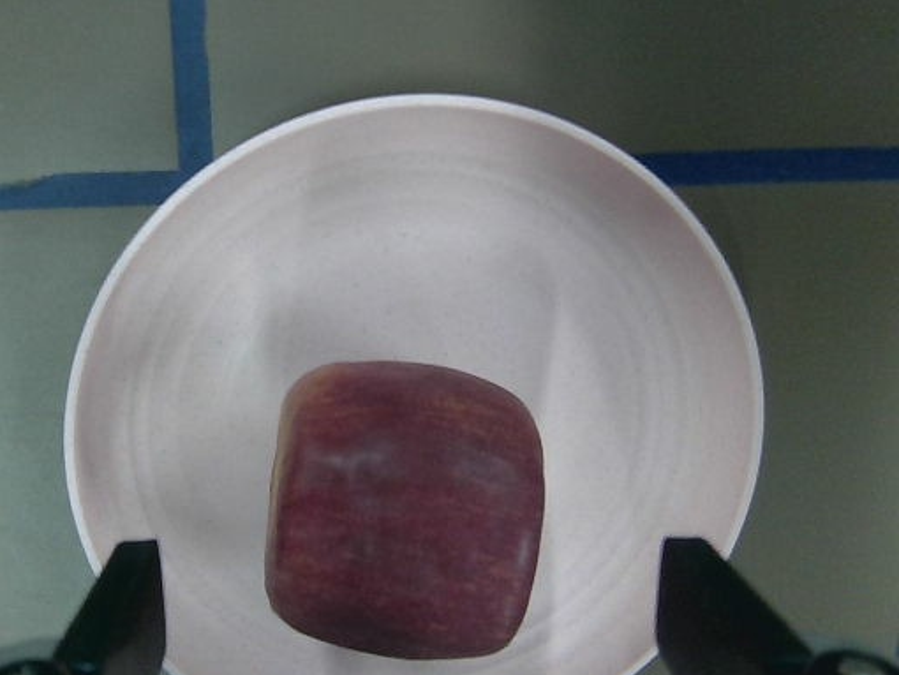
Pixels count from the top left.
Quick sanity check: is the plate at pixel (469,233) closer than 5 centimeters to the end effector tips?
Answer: no
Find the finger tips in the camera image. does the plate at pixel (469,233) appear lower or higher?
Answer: higher
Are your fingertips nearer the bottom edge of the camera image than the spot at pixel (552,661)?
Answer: no
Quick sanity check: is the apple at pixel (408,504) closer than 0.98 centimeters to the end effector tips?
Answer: no
